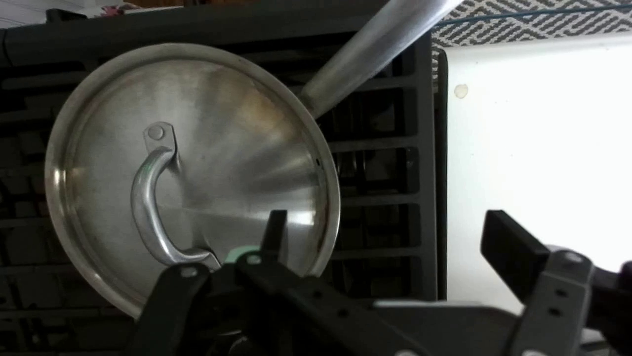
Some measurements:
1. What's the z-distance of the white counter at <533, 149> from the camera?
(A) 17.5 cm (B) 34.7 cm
B
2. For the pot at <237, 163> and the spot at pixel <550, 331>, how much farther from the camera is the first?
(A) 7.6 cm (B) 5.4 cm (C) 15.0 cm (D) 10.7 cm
C
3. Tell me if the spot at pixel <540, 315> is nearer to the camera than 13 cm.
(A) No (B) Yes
B
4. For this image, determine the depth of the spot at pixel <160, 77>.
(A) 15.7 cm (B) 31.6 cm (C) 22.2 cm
C
